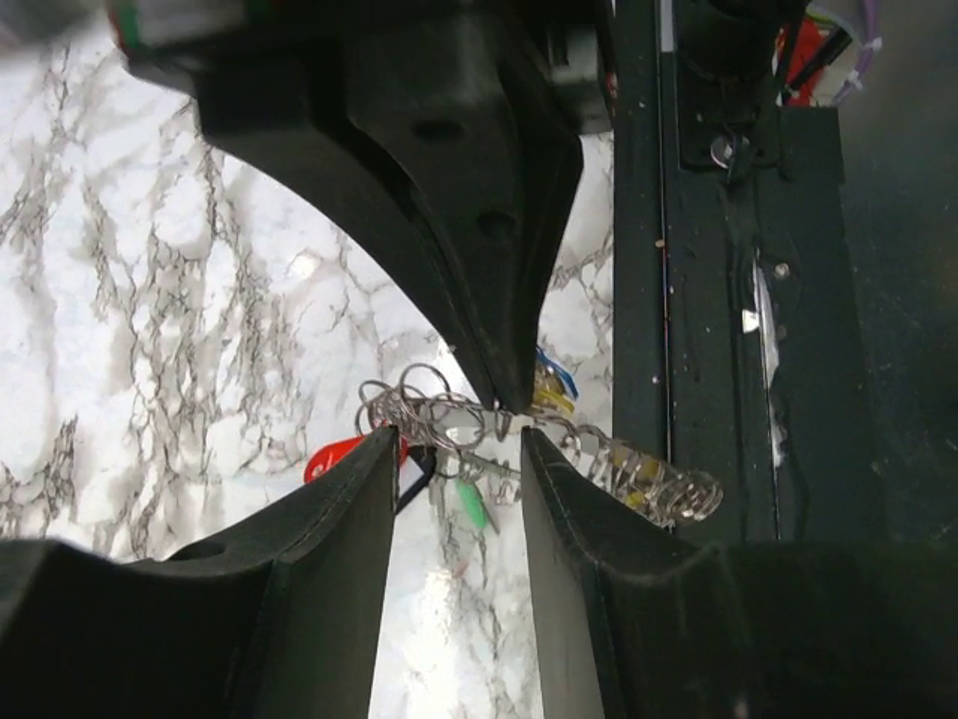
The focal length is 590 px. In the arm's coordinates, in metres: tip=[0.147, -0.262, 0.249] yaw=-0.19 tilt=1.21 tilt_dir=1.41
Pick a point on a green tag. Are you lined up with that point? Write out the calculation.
Green tag: at (475, 505)
Going straight down, the gripper lands at: (510, 518)
Offset right in the picture ≈ -0.022 m
Offset up in the picture ≈ 0.008 m
Picture right, in the arm's axes = (cos(yaw), sin(yaw)) = (cos(-0.19), sin(-0.19)) = (0.982, -0.189)
Picture up, in the arm's axes = (-sin(yaw), cos(yaw)) = (0.189, 0.982)
Move = offset right × picture right + offset up × picture up = -0.022 × (0.982, -0.189) + 0.008 × (0.189, 0.982) = (-0.020, 0.012) m
New position = tip + move = (0.147, -0.262) + (-0.020, 0.012) = (0.127, -0.250) m
Length of the move = √((-0.020)² + 0.012²) = 0.023 m
Lined up (within 0.02 m)? 0.023 ≥ 0.02, so no
